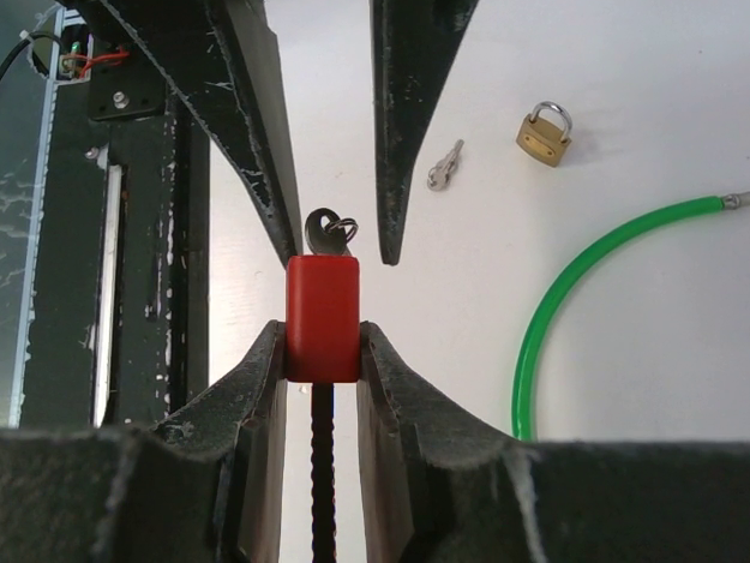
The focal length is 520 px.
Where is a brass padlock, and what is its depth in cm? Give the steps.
Location: (544, 139)
Edge pixels: (524, 118), (568, 144)
Apparent size = sqrt((568 - 524)^2 + (144 - 118)^2) = 51 px
Real size ≈ 3.6 cm
Depth = focal length * real size / apparent size = 520 * 3.6 / 51 = 36.7 cm
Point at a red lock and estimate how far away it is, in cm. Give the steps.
Location: (324, 337)
Edge pixels: (322, 255), (322, 382)
Apparent size = 382 - 255 = 127 px
Real size ≈ 3.0 cm
Depth = focal length * real size / apparent size = 520 * 3.0 / 127 = 12.3 cm
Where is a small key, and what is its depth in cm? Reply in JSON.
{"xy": [441, 172], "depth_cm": 39.9}
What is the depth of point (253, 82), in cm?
10.7
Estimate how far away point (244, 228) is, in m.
0.416
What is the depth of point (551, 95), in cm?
41.1
